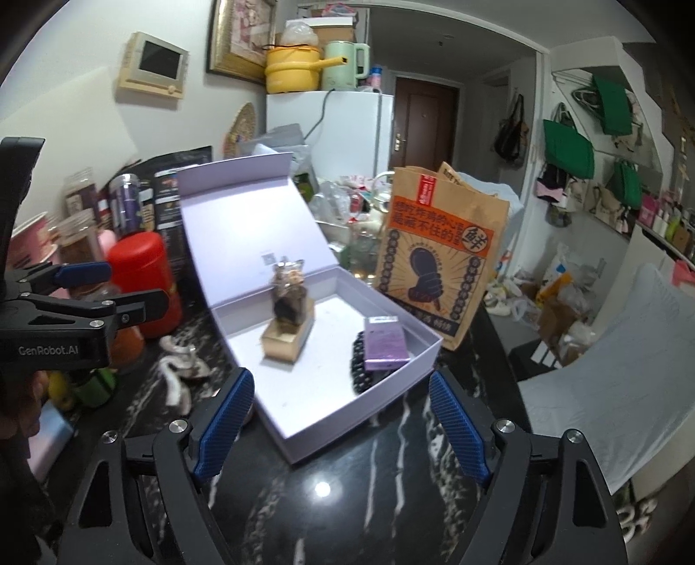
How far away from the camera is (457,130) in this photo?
9.579ft

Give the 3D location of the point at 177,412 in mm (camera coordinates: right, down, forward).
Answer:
(-202, 142, 260)

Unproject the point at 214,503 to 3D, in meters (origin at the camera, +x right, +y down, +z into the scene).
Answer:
(-0.125, 0.202, 0.181)

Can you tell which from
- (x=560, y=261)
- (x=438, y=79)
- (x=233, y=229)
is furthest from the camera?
(x=438, y=79)

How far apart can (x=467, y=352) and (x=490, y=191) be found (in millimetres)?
564

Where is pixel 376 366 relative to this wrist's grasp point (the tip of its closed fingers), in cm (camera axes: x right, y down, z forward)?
(3.7, 4.2, 16.4)

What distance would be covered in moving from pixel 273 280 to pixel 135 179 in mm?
336

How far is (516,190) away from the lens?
1.663m

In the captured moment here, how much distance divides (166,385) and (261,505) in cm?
20.6

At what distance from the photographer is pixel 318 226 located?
19.12 inches

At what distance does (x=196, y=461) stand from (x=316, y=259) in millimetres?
392

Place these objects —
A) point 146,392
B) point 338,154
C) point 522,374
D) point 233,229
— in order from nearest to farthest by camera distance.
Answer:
point 146,392
point 233,229
point 338,154
point 522,374

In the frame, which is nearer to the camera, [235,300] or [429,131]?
[235,300]

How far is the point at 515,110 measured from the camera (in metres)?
1.422

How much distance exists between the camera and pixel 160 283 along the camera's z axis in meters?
0.329

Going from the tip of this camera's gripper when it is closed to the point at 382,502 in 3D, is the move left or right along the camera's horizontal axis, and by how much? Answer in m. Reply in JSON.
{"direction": "right", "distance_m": 0.038}

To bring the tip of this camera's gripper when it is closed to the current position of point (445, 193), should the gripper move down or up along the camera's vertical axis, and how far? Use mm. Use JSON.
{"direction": "up", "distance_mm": 161}

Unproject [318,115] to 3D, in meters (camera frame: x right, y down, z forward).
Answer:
(-0.093, -0.699, 0.858)

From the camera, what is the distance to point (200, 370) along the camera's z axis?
0.987 ft

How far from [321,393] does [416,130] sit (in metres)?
3.888

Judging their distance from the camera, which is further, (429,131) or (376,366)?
(429,131)

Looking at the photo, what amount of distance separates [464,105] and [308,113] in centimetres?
312.5

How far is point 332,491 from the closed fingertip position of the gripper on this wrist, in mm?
173

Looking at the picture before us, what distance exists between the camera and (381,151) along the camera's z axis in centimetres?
94.5

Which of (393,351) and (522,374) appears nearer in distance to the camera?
(393,351)

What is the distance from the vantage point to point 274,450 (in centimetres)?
24.2

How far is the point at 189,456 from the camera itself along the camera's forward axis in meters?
0.062
